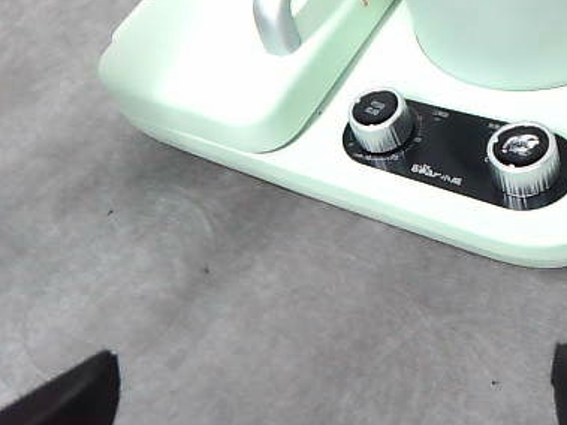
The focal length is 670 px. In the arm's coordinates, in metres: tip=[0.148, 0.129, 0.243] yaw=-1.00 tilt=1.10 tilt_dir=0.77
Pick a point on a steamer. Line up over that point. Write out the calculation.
Steamer: pixel (533, 18)
Spot straight below the gripper: below the image
Error right in the image ≈ 0.060 m
Error up in the image ≈ 0.228 m
Image right, in the arm's axes = (cos(yaw), sin(yaw)) = (cos(-1.00), sin(-1.00)) = (0.540, -0.841)
Image up, in the arm's axes = (-sin(yaw), cos(yaw)) = (0.841, 0.540)
Move = error right · image right + error up · image up = 0.060 · (0.540, -0.841) + 0.228 · (0.841, 0.540) = (0.224, 0.073) m
Goal = tip + move = (0.148, 0.129) + (0.224, 0.073) = (0.372, 0.202) m
Distance to move = √(0.224² + 0.073²) = 0.236 m
Lined up already (within 0.02 m)? 0.236 ≥ 0.02, so no
